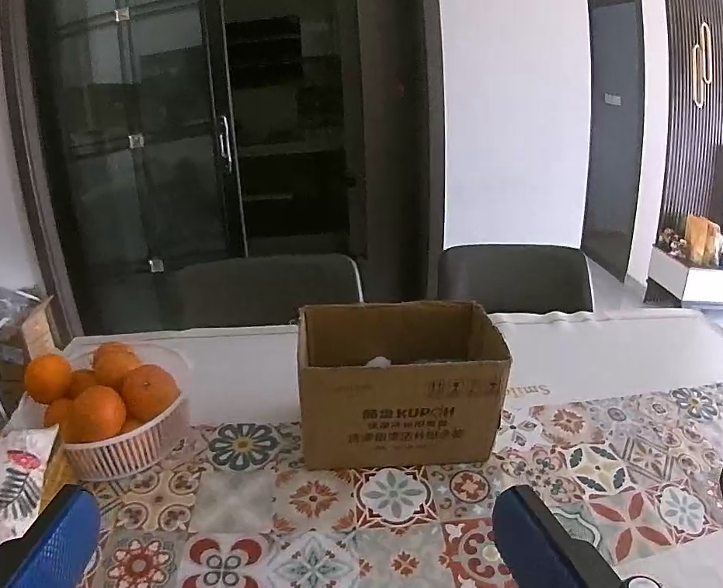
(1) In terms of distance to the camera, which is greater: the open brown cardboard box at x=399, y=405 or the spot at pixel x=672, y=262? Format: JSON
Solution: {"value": "spot at pixel x=672, y=262"}
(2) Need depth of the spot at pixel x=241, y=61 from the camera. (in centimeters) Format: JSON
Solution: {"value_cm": 167.7}
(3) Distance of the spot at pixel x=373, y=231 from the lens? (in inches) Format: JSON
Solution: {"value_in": 76.9}
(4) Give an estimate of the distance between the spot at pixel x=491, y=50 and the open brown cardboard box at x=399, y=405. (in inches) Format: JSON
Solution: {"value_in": 57.1}
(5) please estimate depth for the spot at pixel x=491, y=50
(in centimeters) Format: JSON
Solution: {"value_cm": 148.5}
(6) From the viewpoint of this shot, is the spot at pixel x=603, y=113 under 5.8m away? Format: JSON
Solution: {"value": true}
